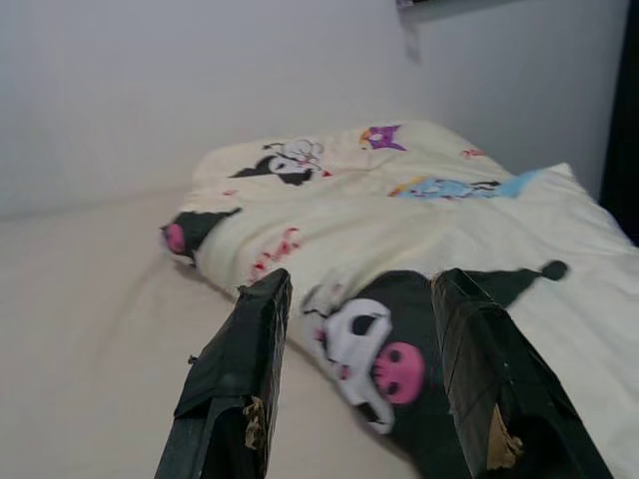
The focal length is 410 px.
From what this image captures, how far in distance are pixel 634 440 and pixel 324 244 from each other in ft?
0.900

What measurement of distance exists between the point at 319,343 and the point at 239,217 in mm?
224

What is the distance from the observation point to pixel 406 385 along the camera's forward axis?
0.264m

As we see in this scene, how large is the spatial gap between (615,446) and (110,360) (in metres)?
0.464

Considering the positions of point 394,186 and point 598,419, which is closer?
point 598,419

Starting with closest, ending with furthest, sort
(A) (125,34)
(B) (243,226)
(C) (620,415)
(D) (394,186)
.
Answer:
1. (C) (620,415)
2. (B) (243,226)
3. (D) (394,186)
4. (A) (125,34)

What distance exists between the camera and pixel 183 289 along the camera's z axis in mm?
574

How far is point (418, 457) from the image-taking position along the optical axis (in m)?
0.262

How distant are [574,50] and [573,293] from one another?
36.74 inches

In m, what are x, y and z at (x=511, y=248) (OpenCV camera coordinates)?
(0.155, 0.011, 0.323)

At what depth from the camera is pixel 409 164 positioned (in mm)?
801

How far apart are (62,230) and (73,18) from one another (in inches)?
18.33

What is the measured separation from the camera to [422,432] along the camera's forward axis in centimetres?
25.6

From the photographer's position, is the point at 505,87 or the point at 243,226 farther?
the point at 505,87

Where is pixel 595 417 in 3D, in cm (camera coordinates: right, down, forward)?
(14.3, 9.4, 20.6)

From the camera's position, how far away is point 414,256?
0.351m

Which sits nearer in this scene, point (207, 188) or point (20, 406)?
point (20, 406)

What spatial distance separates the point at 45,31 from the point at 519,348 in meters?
1.142

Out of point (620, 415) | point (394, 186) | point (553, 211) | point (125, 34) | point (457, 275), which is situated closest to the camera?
point (457, 275)

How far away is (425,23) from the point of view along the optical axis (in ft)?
3.009

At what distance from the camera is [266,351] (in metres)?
0.072

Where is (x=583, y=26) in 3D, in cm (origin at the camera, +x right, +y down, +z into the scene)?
(61.1, -48.1, 92.1)

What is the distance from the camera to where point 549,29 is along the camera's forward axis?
923mm
